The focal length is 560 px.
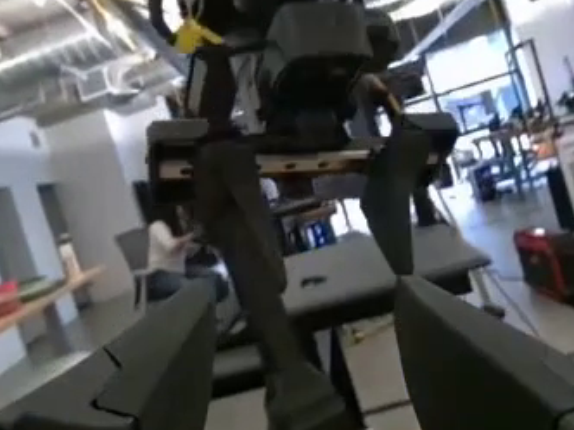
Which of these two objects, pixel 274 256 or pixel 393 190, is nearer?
pixel 274 256

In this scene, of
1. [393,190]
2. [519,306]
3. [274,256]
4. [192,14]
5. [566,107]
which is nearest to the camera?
[274,256]

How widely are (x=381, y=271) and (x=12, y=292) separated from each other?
1.912m

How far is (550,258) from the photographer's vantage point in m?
3.307

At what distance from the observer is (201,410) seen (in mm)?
89

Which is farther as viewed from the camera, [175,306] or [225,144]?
[225,144]

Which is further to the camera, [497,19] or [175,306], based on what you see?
[497,19]

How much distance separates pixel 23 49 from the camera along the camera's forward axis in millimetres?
4173

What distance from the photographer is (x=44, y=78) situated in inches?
183.46

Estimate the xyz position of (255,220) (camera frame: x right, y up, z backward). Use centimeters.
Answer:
(-1.7, -0.3, -28.9)

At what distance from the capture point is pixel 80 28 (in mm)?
4180

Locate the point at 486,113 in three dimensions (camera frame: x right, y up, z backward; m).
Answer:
(1.843, 0.946, -5.255)

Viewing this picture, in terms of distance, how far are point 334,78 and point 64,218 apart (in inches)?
211.33

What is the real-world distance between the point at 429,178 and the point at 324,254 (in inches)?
42.49

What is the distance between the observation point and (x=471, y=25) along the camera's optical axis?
5.259m

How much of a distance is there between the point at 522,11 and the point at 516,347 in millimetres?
5803

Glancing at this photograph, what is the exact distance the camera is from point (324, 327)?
3.371 feet

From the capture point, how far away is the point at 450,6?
5.223 m

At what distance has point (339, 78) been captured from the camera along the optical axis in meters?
0.300

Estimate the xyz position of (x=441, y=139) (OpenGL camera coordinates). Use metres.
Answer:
(0.090, 0.045, -0.332)

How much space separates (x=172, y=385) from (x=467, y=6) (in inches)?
225.26

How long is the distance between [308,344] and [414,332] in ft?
3.172

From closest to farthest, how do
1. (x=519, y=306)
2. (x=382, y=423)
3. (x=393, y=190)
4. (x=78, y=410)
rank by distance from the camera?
(x=78, y=410), (x=393, y=190), (x=382, y=423), (x=519, y=306)
